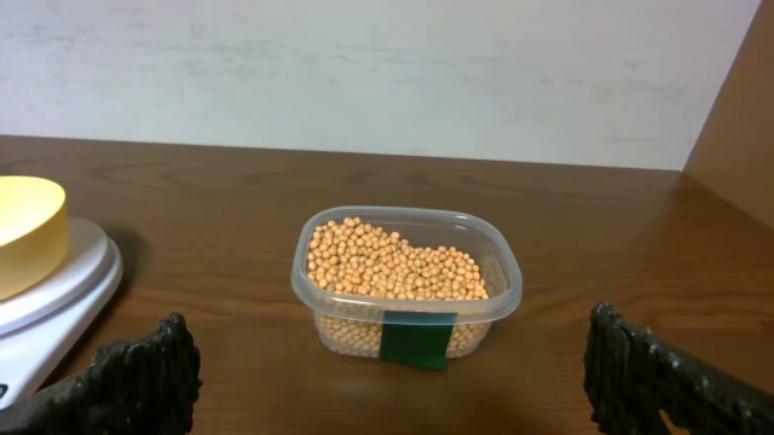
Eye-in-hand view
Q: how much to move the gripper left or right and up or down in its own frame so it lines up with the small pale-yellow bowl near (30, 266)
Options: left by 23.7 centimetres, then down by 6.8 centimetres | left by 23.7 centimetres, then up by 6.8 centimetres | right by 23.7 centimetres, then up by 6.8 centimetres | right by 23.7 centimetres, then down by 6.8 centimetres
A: left by 23.7 centimetres, then down by 6.8 centimetres
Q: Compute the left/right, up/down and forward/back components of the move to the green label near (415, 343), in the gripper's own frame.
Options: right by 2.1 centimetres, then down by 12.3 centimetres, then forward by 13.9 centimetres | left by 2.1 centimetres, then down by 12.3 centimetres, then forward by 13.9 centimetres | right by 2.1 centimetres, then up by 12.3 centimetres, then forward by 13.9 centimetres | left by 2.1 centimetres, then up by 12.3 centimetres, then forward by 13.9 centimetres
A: right by 2.1 centimetres, then down by 12.3 centimetres, then forward by 13.9 centimetres
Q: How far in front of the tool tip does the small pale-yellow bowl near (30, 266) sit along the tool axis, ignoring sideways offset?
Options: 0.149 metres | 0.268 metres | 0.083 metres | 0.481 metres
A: 0.149 metres
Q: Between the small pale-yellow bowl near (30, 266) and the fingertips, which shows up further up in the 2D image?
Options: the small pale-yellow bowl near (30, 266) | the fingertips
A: the small pale-yellow bowl near (30, 266)
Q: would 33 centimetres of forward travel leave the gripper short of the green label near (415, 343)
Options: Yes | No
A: No
